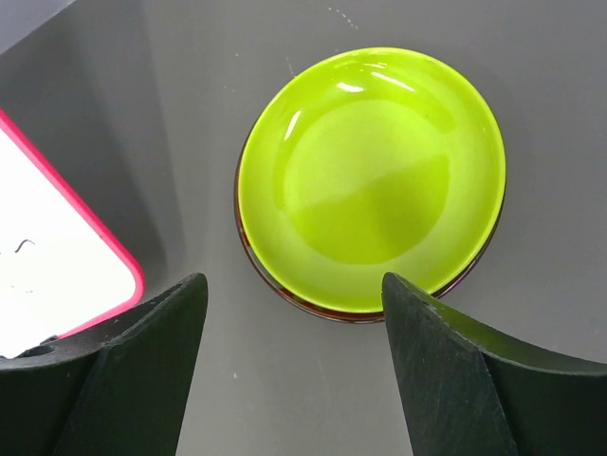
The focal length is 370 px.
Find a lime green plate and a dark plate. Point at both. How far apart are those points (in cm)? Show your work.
Lime green plate: pixel (370, 176), depth ~ 21.9 cm
Dark plate: pixel (285, 290), depth ~ 22.1 cm
Gap across the image ~ 8.4 cm
Depth gap = 22.1 - 21.9 = 0.2 cm
Distance = sqrt(gap across the image**2 + depth gap**2) = sqrt(8.4**2 + 0.2**2) = 8.4 cm
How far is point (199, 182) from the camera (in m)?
0.279
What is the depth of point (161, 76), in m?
0.307
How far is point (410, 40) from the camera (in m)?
0.231
